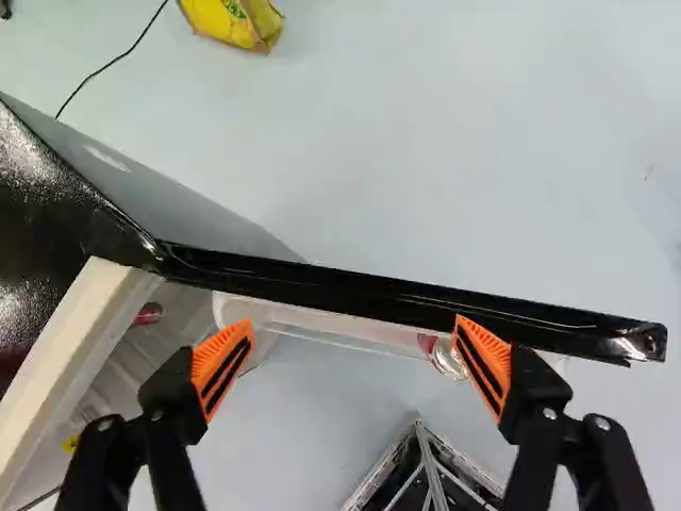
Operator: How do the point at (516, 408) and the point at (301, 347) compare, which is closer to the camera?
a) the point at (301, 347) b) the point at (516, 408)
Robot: b)
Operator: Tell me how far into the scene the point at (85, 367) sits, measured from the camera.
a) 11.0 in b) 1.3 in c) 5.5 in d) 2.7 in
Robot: a)
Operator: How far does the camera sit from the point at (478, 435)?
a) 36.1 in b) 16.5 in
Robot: a)
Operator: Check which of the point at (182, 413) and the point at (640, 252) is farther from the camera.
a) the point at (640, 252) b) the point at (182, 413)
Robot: a)
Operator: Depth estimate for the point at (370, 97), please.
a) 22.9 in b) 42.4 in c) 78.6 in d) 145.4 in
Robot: b)
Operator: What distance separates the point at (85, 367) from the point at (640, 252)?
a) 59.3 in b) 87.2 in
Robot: a)
